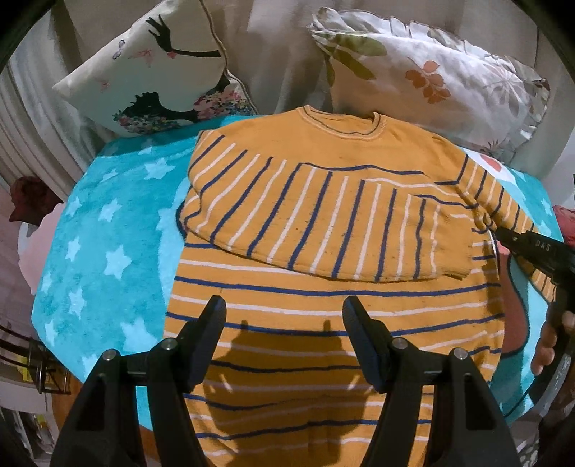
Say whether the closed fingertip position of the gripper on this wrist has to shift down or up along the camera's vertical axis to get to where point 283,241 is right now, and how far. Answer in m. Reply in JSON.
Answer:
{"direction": "up", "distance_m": 0.032}

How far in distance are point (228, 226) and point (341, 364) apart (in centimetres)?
17.6

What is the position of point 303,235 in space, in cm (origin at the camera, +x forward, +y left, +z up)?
(22.4, -1.8, 0.4)

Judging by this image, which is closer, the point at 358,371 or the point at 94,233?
the point at 358,371

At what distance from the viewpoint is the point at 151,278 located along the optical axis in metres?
0.23

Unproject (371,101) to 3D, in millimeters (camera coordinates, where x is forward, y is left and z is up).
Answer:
(297, -144, 230)

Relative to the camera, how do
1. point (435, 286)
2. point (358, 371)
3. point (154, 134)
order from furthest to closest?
1. point (154, 134)
2. point (435, 286)
3. point (358, 371)

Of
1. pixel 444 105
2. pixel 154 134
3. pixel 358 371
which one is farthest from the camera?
pixel 154 134

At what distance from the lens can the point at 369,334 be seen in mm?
81

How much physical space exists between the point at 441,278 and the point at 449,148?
0.23 meters

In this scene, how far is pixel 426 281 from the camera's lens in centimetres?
19.7

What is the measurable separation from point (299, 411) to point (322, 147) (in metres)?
0.32

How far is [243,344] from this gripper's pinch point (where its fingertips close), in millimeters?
88

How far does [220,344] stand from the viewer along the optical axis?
7.16 inches

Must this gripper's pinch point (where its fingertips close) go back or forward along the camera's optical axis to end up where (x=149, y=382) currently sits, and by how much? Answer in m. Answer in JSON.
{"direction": "back", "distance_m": 0.080}

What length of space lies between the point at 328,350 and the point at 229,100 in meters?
0.41

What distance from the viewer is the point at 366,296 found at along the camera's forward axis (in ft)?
0.65

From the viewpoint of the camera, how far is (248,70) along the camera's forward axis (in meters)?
0.32

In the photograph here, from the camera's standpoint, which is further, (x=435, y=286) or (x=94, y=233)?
(x=94, y=233)

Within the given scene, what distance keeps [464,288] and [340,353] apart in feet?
0.53

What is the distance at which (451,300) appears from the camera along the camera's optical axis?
18.3cm

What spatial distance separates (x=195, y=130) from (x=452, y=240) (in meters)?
0.45

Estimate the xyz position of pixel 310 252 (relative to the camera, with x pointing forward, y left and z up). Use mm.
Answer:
(215, -25, -13)

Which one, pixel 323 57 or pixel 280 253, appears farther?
pixel 323 57

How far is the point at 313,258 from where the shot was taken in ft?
0.69

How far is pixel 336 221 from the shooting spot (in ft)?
0.76

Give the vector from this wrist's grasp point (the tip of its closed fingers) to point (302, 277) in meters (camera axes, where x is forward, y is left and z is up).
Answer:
(0.082, -0.017, -0.003)
